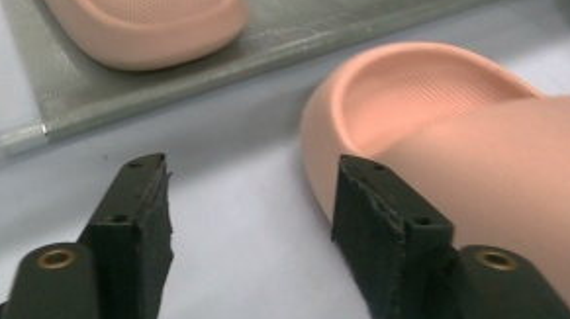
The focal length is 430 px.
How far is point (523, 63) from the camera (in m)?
0.227
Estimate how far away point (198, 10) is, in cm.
19.0
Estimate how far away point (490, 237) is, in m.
0.113
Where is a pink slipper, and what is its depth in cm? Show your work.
Location: (147, 14)
Endpoints: (55, 15), (245, 15)
Size in the image = 245 - 55 = 190 px
Actual size ≈ 9.0 cm
Depth = focal length × actual size / size in the image = 430 × 9.0 / 190 = 20.4 cm
